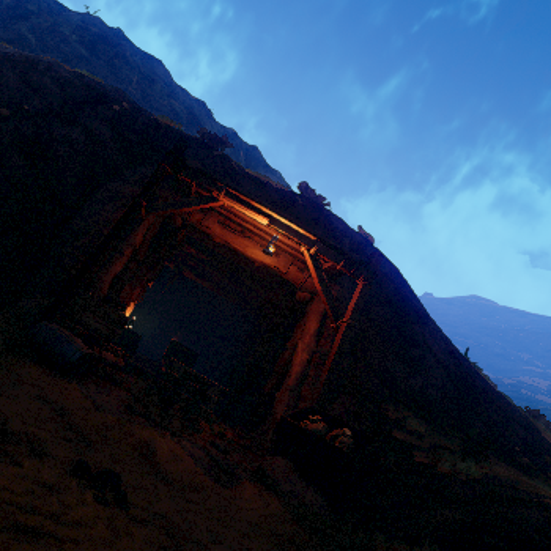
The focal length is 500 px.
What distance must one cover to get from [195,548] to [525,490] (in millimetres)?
6394

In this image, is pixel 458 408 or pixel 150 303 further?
pixel 150 303

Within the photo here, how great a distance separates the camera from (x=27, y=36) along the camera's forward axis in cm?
3356

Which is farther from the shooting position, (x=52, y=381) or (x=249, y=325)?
(x=249, y=325)

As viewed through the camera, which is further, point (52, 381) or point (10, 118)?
point (10, 118)

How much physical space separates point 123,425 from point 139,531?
3291 millimetres

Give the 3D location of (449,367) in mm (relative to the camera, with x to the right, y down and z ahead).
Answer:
(4500, 2445, 14088)

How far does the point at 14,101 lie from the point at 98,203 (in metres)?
4.69

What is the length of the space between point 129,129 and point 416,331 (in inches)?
389

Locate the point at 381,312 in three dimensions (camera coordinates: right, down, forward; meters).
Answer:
(2.80, 1.01, 14.24)

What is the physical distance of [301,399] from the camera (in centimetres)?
1109

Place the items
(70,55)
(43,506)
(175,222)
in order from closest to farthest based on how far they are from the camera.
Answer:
(43,506)
(175,222)
(70,55)

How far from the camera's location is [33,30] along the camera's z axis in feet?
114

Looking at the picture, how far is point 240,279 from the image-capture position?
17980 millimetres

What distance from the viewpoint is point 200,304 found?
973 inches

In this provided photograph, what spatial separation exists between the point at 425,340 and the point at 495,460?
3608 millimetres

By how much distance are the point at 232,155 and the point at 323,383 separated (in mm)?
38785

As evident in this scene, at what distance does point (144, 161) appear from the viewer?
1380 cm

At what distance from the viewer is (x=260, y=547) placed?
18.3ft

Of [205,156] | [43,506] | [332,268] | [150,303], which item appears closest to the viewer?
[43,506]

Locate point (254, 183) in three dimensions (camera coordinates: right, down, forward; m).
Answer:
(-0.76, -2.98, 16.43)

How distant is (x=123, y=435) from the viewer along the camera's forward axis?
6693 millimetres

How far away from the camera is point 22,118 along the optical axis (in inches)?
490
